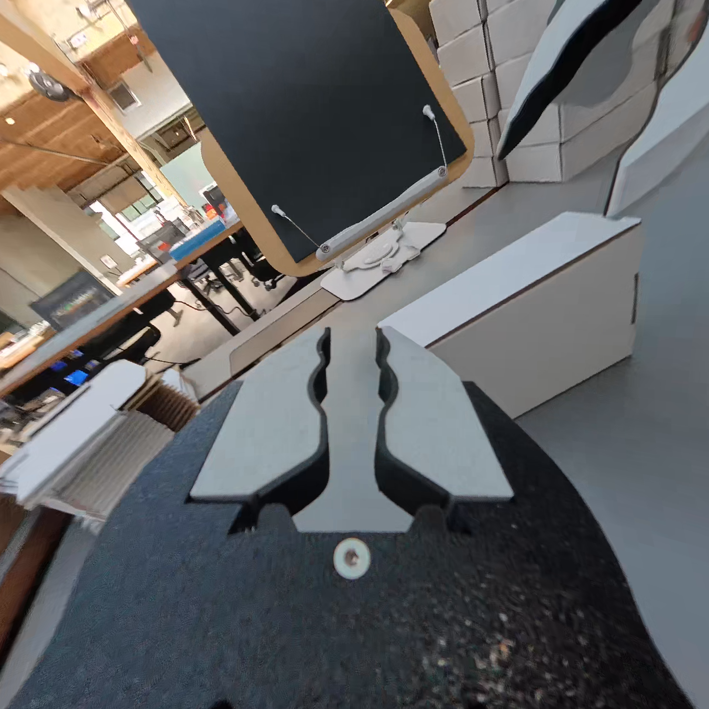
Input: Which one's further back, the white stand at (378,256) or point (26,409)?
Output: point (26,409)
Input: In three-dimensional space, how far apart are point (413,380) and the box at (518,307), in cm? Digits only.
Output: 11.6
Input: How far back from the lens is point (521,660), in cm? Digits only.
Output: 3.9
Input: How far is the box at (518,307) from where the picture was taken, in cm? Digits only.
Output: 17.3
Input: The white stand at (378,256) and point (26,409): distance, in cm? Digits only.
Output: 517.1
